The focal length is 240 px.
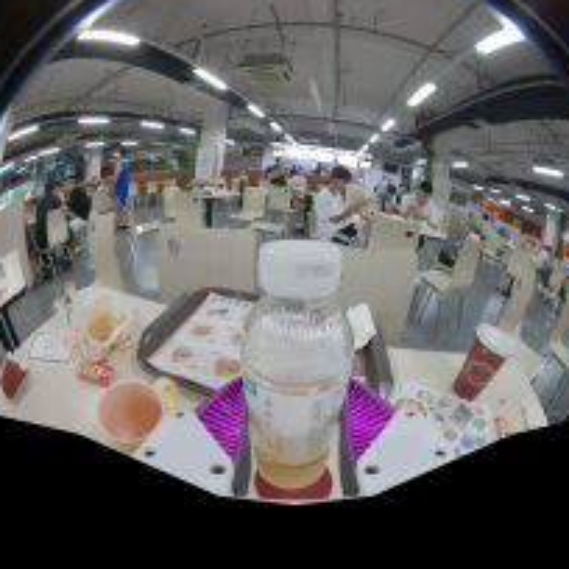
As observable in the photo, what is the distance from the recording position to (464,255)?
1.415 metres

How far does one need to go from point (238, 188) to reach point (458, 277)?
495.7cm

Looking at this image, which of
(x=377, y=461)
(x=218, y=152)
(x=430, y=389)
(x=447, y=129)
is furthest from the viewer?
(x=218, y=152)

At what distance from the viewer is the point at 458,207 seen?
16.128ft

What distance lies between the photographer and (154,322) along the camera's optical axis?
16.65 inches

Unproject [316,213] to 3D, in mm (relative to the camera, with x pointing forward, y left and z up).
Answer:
(2433, -327, 735)

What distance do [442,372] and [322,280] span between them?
1.481 feet

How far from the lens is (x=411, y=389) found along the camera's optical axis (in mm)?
350

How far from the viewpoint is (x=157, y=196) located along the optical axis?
6.090 metres

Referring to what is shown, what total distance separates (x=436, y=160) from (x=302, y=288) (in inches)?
286.54

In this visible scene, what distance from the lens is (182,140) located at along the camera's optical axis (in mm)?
6426

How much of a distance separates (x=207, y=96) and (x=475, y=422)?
743.8cm

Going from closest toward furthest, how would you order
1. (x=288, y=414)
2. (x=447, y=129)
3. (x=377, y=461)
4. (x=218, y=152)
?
(x=377, y=461) → (x=288, y=414) → (x=447, y=129) → (x=218, y=152)

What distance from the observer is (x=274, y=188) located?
3667mm

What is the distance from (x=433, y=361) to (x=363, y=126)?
7.922 metres

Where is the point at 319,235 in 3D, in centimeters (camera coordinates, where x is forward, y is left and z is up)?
(251.3, -36.3, 51.4)

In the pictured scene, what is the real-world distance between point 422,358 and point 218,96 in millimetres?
6302

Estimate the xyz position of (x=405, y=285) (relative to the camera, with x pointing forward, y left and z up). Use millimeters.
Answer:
(711, -386, -4)

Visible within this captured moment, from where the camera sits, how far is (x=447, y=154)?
190.54 inches

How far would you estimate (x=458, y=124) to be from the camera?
3175 millimetres

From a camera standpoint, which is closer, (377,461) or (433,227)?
(377,461)

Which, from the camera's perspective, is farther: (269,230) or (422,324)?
(269,230)

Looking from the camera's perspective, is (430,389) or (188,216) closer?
(430,389)
